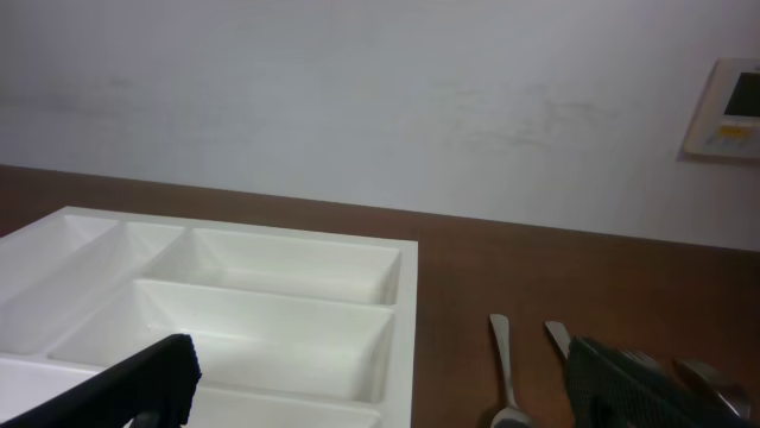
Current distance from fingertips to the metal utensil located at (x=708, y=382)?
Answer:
15.1 inches
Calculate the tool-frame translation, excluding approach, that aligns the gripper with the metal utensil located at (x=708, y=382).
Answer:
right by 11.1 inches; down by 7.7 inches
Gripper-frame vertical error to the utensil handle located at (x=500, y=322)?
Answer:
down by 7.7 inches
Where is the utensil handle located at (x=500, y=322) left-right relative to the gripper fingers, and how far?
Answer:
right by 4.9 inches
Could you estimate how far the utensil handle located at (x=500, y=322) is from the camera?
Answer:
15.5 inches
